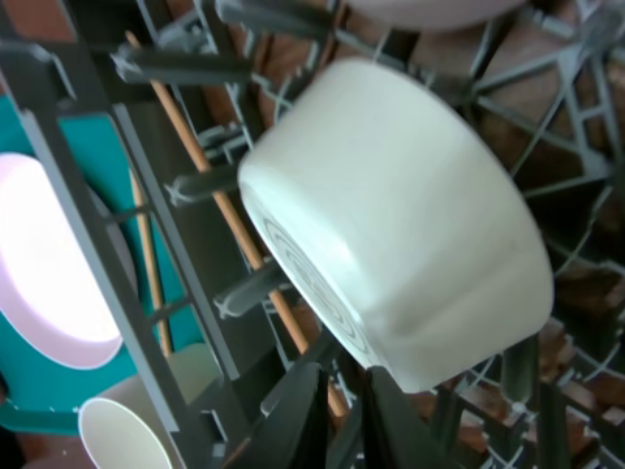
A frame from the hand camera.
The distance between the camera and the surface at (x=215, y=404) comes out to 22.8cm.
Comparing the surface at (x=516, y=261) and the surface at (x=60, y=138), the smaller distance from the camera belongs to the surface at (x=516, y=261).
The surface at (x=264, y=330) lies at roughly 26.7cm from the camera.
